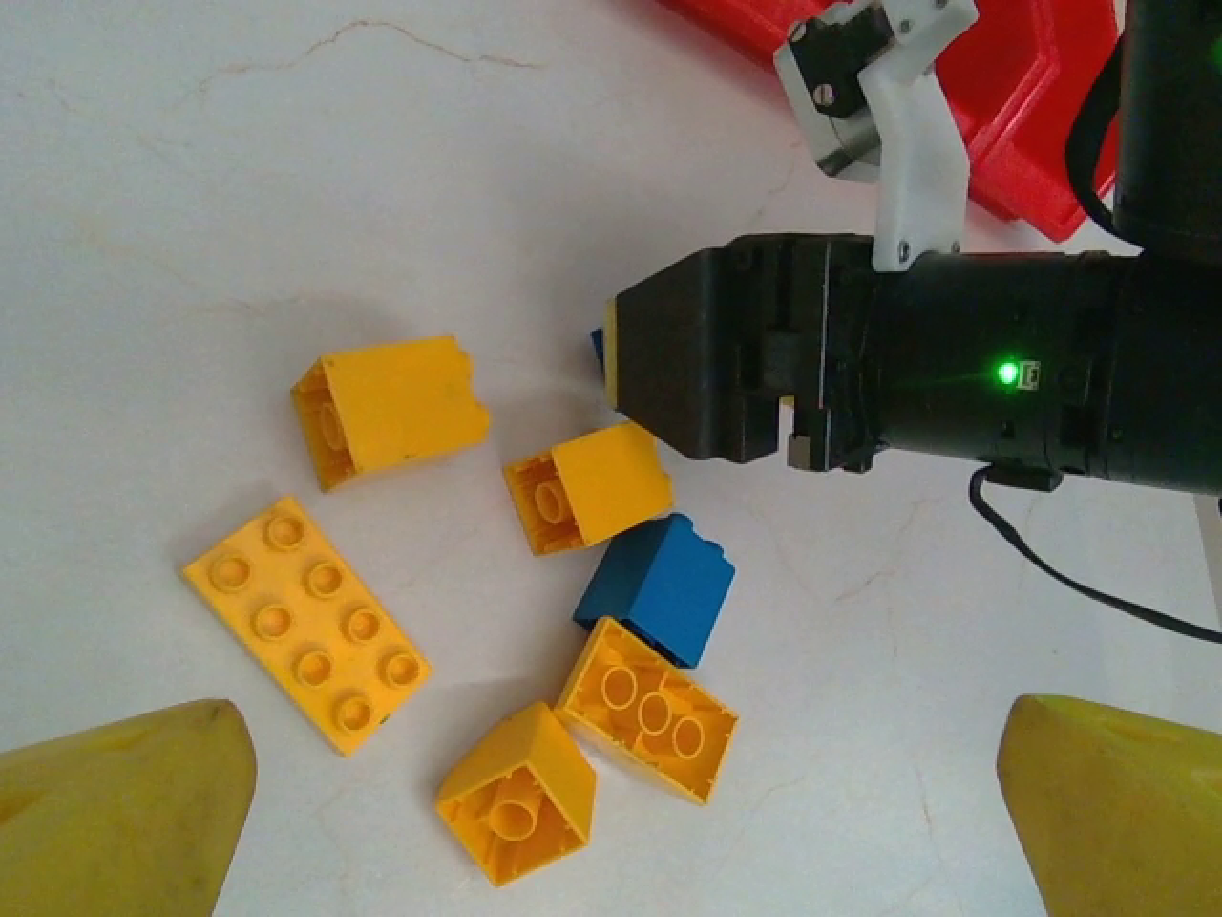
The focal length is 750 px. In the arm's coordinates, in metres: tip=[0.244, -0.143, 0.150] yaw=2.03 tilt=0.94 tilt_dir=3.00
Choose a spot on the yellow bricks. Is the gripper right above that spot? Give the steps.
Yellow bricks: pixel (306, 621)
Going straight down, the gripper lands at: (323, 706)
Offset right in the image ≈ -0.006 m
Offset up in the image ≈ 0.021 m
Image right, in the arm's axes = (cos(yaw), sin(yaw)) = (cos(2.03), sin(2.03)) = (-0.443, 0.896)
Image up, in the arm's axes = (-sin(yaw), cos(yaw)) = (-0.896, -0.443)
Move = offset right × image right + offset up × image up = -0.006 × (-0.443, 0.896) + 0.021 × (-0.896, -0.443) = (-0.016, -0.015) m
Target = tip + move = (0.244, -0.143) + (-0.016, -0.015) = (0.228, -0.158) m
Distance to move = √((-0.016)² + (-0.015)²) = 0.022 m
Lined up (within 0.02 m)? 0.022 ≥ 0.02, so no
